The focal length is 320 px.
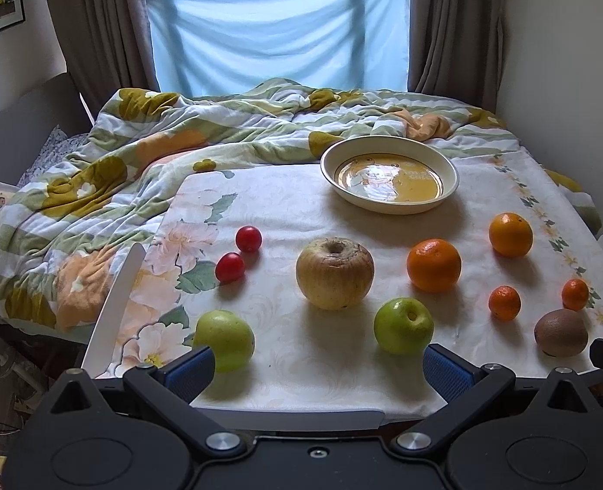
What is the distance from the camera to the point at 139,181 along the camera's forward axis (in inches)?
34.58

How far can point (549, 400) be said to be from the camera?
61mm

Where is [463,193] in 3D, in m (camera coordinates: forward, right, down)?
(0.429, 0.235, -0.080)

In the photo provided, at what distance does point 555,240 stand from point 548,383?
398 mm

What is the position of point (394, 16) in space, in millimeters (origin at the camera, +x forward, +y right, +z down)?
(1247, 427, -1129)

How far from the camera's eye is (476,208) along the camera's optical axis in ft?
1.32

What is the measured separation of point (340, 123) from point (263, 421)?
1006 mm

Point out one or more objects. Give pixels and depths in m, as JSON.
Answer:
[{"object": "rumpled quilt", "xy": [115, 162], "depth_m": 0.882}, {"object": "small white table", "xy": [115, 301], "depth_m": 0.297}, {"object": "pale blue sheet", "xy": [275, 31], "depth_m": 1.318}, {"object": "big wrinkled yellow apple", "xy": [334, 273], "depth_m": 0.264}]

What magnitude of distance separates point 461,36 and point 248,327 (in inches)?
61.40

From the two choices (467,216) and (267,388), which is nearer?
(267,388)

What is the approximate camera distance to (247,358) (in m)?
0.26

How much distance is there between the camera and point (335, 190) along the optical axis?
40.2 centimetres

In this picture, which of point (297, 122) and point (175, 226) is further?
point (297, 122)

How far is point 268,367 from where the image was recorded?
26.5cm

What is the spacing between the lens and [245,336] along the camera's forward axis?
0.835ft

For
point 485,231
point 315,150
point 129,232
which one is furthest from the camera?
point 315,150

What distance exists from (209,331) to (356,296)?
127 mm

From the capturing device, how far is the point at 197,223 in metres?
0.42
